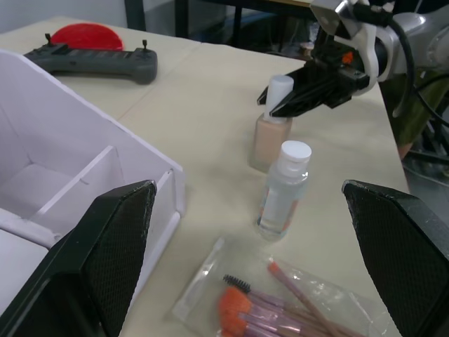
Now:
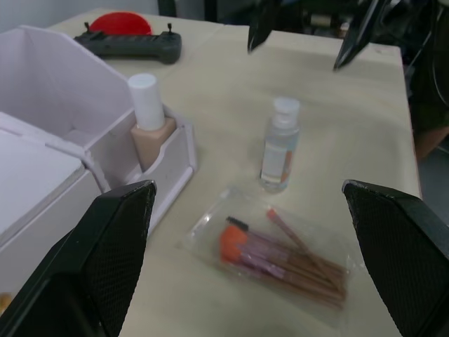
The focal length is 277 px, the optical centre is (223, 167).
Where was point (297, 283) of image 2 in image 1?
out of view
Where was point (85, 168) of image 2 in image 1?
hidden
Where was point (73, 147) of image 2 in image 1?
[36, 228]
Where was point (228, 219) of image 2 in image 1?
[226, 278]
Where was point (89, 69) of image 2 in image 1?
[54, 99]
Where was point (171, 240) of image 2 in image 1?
[159, 310]
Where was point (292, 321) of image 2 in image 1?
out of view
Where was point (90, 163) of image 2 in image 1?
hidden
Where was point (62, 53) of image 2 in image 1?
[18, 77]
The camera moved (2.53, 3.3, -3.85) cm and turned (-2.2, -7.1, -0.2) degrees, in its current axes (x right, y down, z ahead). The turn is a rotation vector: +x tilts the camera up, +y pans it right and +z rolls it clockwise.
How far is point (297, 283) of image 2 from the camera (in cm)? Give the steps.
In image 1: out of view, so can't triangulate
Depth by eye ≈ 22.1 cm
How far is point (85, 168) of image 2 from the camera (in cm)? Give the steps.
In image 1: hidden, so can't triangulate
Depth by eye ≈ 16.9 cm
